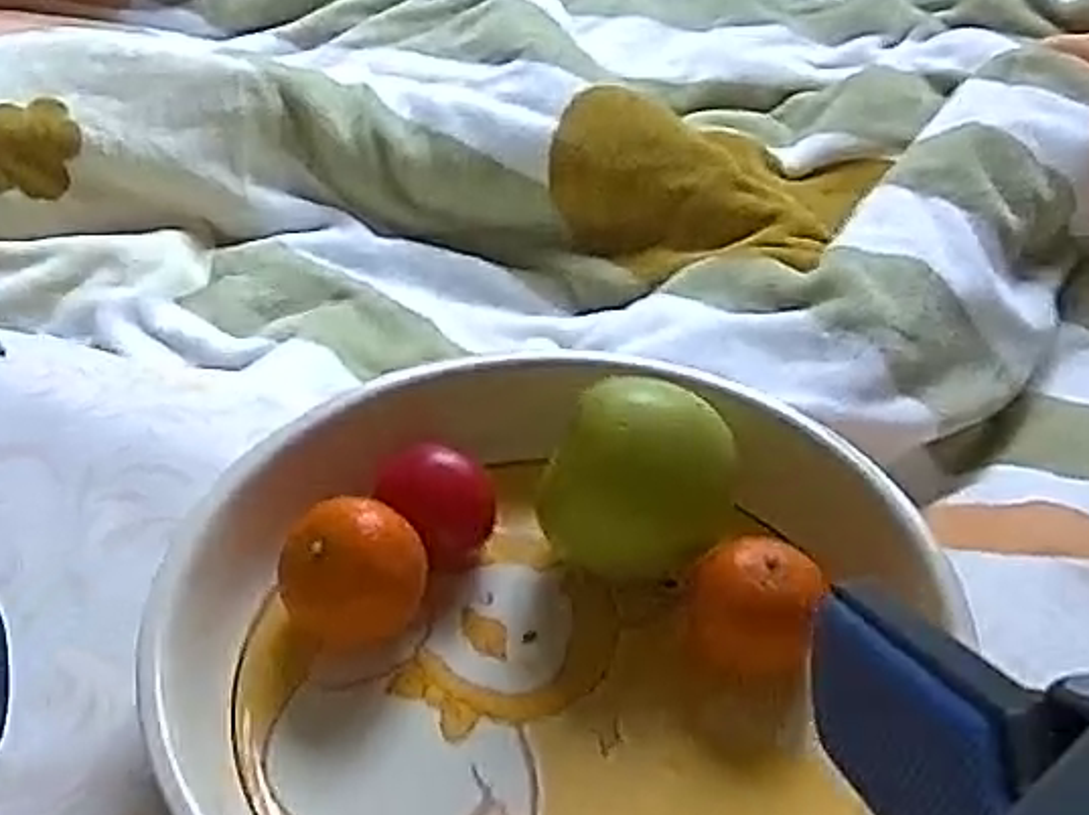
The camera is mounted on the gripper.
In reality, the green apple located at (643, 479) is 0.048 m wide.
Straight-line distance, the green apple located at (643, 479) to the small red fruit located at (445, 505): 0.051 m.
The green apple located at (643, 479) has a depth from the camera of 0.361 m.
The small red fruit located at (445, 505) sits 0.378 m from the camera.
